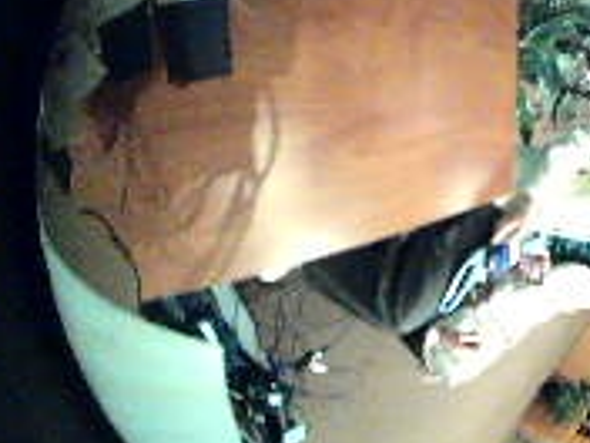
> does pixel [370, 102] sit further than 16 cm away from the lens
Yes.
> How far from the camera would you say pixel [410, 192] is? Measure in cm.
~23 cm.
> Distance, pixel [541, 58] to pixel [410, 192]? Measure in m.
~0.48 m.
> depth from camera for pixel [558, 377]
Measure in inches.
~91 in.
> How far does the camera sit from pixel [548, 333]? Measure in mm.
~1863 mm.
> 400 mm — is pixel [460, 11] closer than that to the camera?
Yes.
